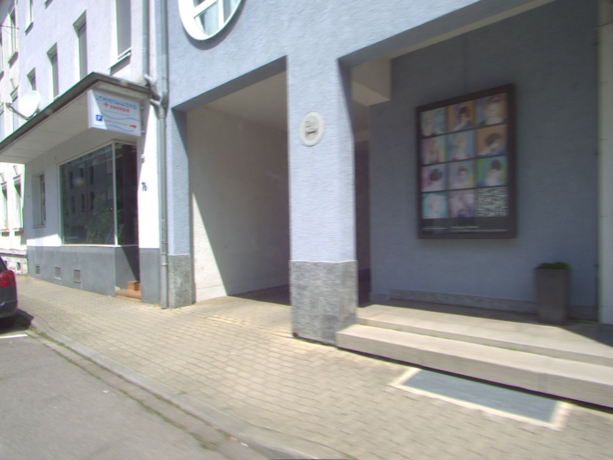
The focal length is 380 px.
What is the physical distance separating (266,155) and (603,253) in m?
7.13

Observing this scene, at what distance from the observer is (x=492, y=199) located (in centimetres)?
486

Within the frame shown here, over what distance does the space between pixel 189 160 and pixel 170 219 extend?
46.4 inches

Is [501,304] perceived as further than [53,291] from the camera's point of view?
No

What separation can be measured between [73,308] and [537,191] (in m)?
8.17

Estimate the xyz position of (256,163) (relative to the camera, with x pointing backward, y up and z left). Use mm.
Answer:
(-9171, 1549, 1205)

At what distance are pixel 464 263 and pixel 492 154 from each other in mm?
1446

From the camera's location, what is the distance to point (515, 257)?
189 inches

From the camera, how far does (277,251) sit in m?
9.79

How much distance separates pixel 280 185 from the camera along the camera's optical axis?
9893mm

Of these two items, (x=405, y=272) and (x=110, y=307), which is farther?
(x=110, y=307)

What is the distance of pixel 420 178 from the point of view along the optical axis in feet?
17.9

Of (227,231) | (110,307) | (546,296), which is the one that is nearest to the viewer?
(546,296)

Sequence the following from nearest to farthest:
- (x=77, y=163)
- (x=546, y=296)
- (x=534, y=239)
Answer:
(x=546, y=296) < (x=534, y=239) < (x=77, y=163)

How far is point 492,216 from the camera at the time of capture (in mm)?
4851

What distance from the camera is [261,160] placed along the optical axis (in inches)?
366

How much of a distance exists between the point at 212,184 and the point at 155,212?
129cm

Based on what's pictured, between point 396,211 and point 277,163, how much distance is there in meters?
4.68

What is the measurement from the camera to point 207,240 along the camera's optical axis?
26.0 ft

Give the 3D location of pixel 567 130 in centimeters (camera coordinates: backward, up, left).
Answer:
(-444, 113, -309)

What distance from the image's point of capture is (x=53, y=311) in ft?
23.2

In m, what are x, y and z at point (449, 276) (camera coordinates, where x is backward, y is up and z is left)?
(-5.35, -0.64, -2.05)

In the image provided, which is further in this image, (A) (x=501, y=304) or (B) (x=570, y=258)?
(A) (x=501, y=304)
